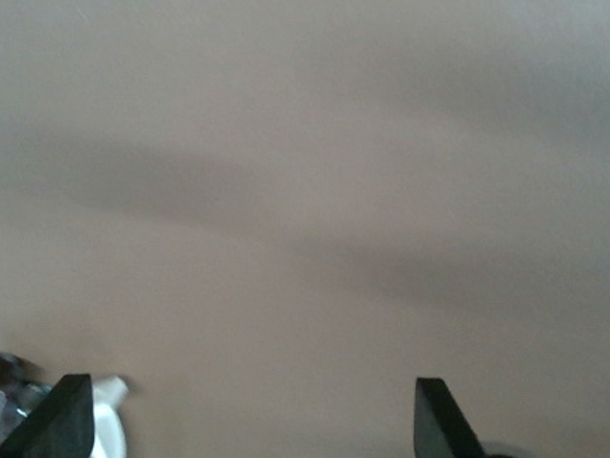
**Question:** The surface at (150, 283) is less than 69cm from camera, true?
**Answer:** yes

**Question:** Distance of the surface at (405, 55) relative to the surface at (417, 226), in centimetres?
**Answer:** 8.6cm

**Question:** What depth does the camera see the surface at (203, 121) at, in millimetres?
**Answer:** 265mm

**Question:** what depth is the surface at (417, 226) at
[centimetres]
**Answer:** 28.1cm

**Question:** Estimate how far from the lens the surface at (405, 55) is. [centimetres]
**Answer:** 24.7cm

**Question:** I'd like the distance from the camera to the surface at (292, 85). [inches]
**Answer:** 10.0in

